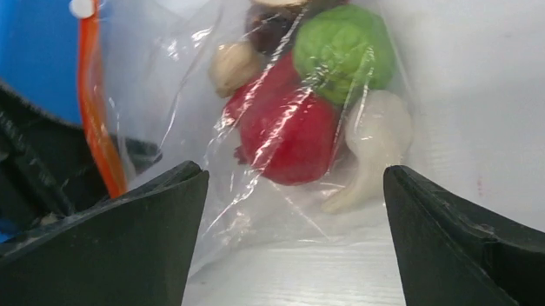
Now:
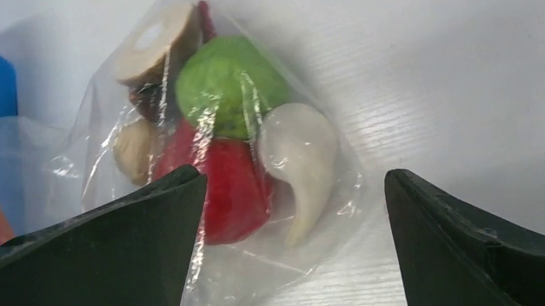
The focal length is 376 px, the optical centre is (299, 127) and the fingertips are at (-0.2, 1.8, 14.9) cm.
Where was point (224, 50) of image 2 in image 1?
[359, 20]
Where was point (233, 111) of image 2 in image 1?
[340, 75]
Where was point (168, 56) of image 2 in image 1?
[311, 1]
